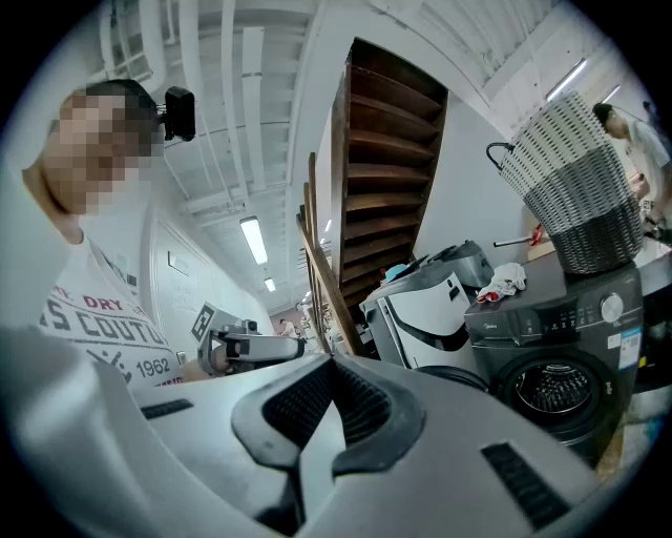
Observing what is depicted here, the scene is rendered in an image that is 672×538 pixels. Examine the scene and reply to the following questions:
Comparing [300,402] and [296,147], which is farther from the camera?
[296,147]

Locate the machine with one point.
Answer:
[568, 335]

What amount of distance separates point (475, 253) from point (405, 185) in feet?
3.153

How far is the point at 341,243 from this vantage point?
142.7 cm

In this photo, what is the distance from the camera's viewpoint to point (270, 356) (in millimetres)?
169

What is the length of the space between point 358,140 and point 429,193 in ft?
3.756

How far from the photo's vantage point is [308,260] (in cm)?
220.9

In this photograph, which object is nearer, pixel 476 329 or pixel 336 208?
pixel 476 329

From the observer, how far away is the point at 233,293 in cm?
211.5

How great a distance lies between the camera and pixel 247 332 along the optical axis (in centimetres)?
22.6

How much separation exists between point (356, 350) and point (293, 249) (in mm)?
2139

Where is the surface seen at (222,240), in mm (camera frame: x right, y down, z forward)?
(-1600, -463, 1917)

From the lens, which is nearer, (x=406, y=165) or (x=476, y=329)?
(x=476, y=329)

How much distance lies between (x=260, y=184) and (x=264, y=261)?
4.708 feet

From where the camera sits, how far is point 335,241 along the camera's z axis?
1489 millimetres

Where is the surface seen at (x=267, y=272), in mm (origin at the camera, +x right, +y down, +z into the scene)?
(-1606, -9, 3510)

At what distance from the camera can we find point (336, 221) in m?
1.346

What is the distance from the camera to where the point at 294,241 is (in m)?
2.701
